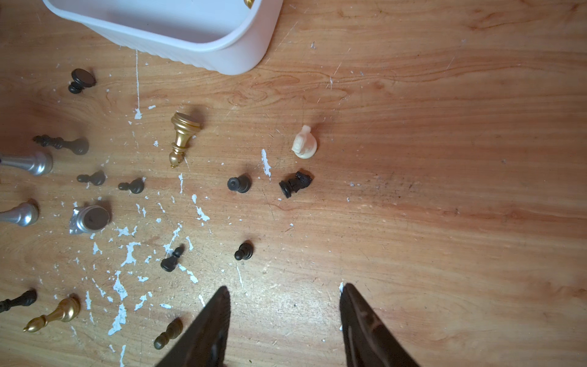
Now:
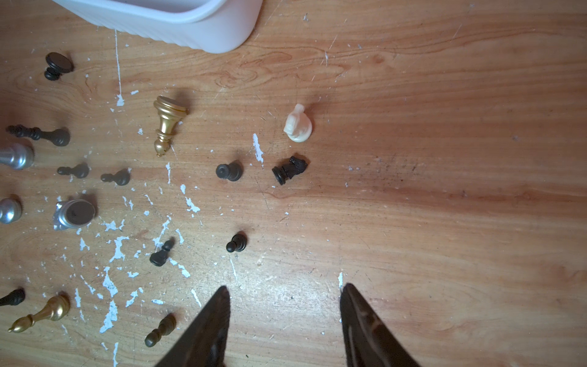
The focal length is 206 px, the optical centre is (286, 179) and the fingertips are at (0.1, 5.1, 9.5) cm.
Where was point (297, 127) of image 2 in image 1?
[303, 146]
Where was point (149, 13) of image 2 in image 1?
[174, 42]
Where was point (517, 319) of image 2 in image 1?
[506, 331]
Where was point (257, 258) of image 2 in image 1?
[262, 266]
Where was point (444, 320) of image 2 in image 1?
[438, 331]
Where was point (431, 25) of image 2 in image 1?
[426, 57]
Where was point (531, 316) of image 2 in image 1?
[520, 328]
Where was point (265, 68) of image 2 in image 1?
[274, 89]
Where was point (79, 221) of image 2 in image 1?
[95, 226]
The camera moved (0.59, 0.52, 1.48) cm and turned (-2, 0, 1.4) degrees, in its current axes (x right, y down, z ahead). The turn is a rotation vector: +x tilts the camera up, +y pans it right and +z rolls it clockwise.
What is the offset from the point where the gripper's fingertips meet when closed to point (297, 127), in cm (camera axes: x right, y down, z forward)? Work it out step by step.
In image 1: (303, 146)
Lens distortion: small, but non-square pixels can throw off triangulation
Depth ≈ 17.0 cm
Right of the camera ≈ 0.8 cm
Down from the camera ≈ -4.0 cm
From the fingertips = (right, down, depth) − fingertips = (0.8, -4.0, 17.0) − (0.1, 5.1, 9.5) = (0.7, -9.1, 7.5) cm
Between the fingers? no
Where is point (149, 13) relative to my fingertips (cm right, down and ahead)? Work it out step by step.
In image 1: (174, 42)
Lens distortion: small
Corrected for the turn = (174, 42) rotated by (2, 0, -1.4) degrees = (168, 34)
Disparity in y = 34 − 13 = 21 px
Pixels from centre = 34 − 179 = -145 px
Depth = (focal length × move down − pixels from centre × move ahead) / disparity = (206 × 0.52 − (-145) × 1.48) / 21 = (107.12 − (-214.6)) / 21 = 321.72 / 21 = 15.3 cm
Right of the camera ≈ -10.2 cm
Down from the camera ≈ -11.5 cm
From the fingertips = (right, down, depth) − fingertips = (-10.2, -11.5, 15.3) − (0.1, 5.1, 9.5) = (-10.3, -16.6, 5.8) cm
Between the fingers? no
